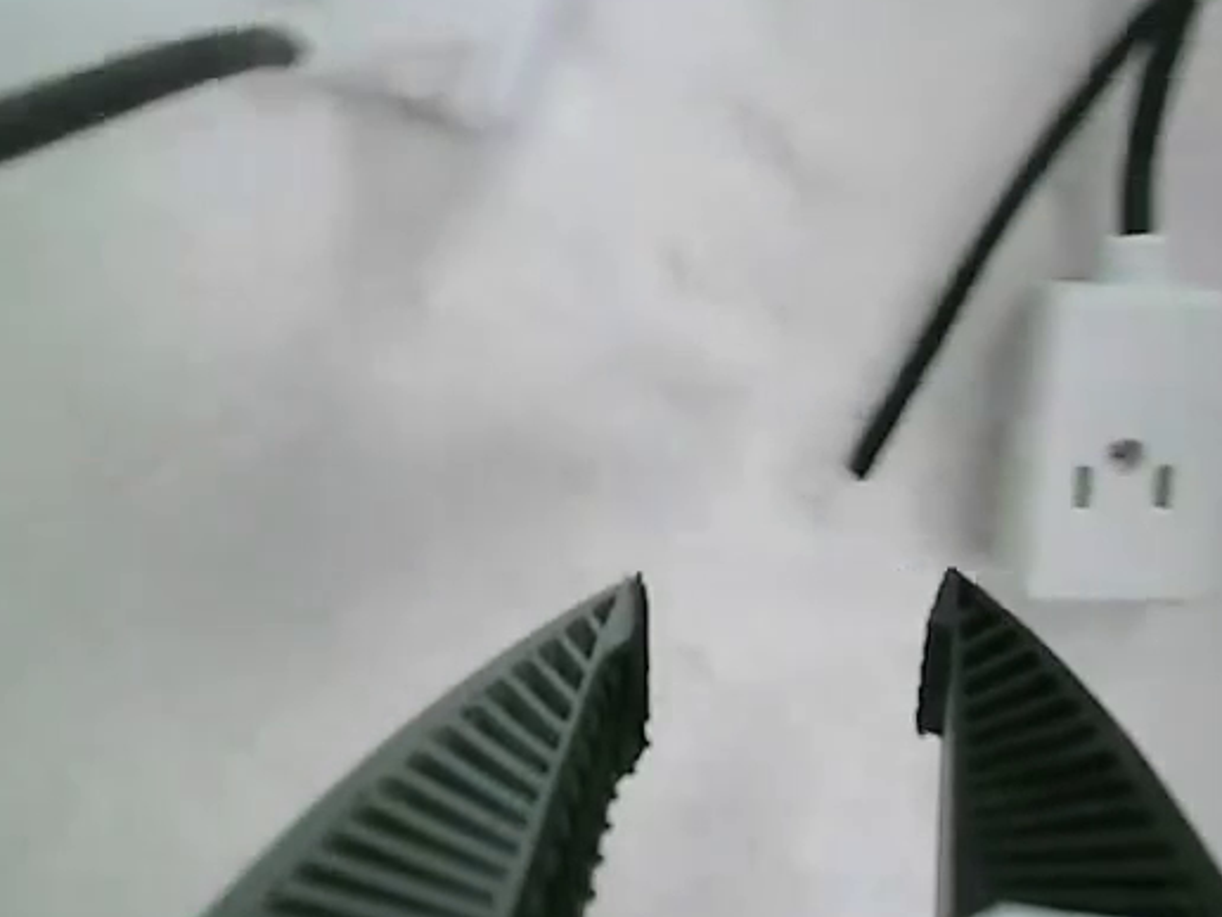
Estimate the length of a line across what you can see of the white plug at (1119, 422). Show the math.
Actual span: about 5.4 cm
Edges: (1103, 597), (1138, 236)
Apparent span = sqrt((1138 - 1103)^2 + (597 - 236)^2) = 363 px
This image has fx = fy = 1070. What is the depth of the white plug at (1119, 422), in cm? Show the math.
Distance from the camera = focal length * actual span / apparent span = 1070 * 5.4 / 363 = 15.9 cm
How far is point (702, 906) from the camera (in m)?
0.199
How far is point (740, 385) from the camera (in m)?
0.167
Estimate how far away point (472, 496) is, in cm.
17.5
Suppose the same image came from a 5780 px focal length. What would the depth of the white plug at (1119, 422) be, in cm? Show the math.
Distance from the camera = focal length * actual span / apparent span = 5780 * 5.4 / 363 = 86.0 cm
